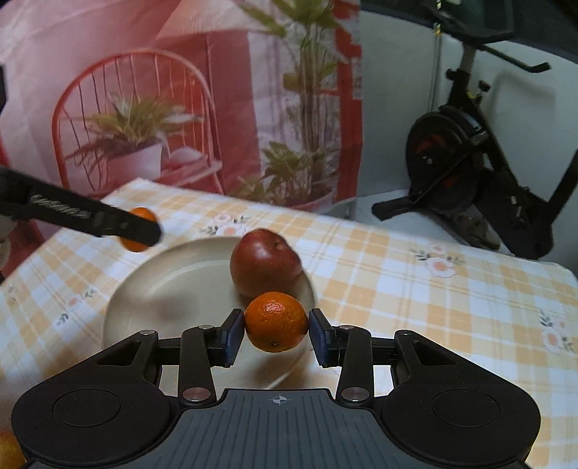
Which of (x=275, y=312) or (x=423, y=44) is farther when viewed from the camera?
(x=423, y=44)

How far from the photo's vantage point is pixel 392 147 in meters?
1.24

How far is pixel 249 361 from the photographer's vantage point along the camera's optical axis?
0.663ft

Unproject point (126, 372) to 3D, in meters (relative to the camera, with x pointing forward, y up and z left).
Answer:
(0.060, -0.033, 0.041)

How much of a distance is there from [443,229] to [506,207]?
40.6cm

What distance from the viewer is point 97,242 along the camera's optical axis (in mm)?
363

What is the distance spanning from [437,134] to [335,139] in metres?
0.55

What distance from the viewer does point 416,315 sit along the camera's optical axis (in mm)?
224

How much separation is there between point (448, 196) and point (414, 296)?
1.04m

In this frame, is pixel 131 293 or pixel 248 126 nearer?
pixel 131 293

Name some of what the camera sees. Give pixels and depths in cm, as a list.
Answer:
- plate (173, 278): 28.0 cm
- red apple (266, 262): 21.8 cm

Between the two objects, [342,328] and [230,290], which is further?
[230,290]

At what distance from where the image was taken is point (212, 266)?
290mm

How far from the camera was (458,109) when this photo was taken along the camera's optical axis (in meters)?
0.80

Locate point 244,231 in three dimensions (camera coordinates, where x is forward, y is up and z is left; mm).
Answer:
(353, 27, 43)

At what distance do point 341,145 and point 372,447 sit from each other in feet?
2.94

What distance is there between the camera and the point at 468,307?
0.22m

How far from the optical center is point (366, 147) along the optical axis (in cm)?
120.7
